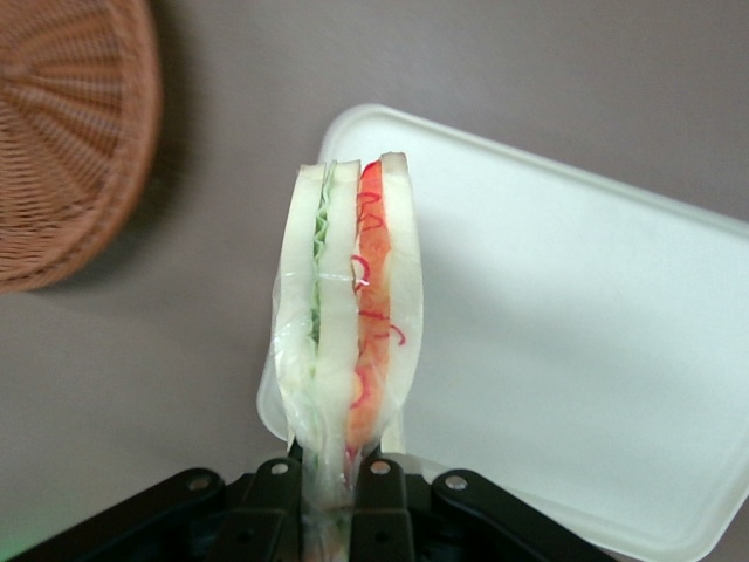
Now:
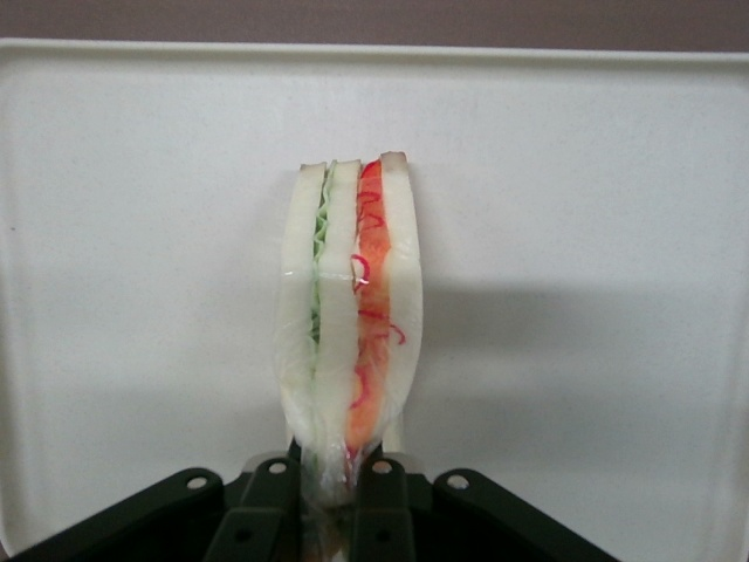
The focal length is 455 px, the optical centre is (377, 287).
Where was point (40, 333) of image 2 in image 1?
hidden
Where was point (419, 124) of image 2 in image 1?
[616, 231]
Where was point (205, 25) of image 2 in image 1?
[506, 128]
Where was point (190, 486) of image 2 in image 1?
on the gripper
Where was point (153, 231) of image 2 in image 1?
[422, 243]
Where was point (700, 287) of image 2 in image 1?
out of view
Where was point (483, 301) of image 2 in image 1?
[612, 348]
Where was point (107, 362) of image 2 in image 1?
hidden
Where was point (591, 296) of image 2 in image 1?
[681, 366]
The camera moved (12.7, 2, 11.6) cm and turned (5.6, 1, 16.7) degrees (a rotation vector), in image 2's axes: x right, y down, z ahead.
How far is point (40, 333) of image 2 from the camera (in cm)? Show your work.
In image 1: hidden, so can't triangulate
Estimated depth ≈ 22.4 cm
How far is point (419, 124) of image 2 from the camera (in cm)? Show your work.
In image 1: (616, 231)
Lens distortion: small
With the camera's turn undone = (616, 231) rotated by (-5.6, -1, -16.7) degrees = (584, 212)
Shift in x = 584 − 419 = 165 px
Pixels from centre = 584 − 377 = 207 px
Depth = (focal length × move right − pixels from centre × move ahead) ÷ shift = (455 × 12.7 − 207 × 11.6) ÷ 165 = (5778.5 − 2401.2) ÷ 165 = 3377.3 ÷ 165 = 20.5 cm
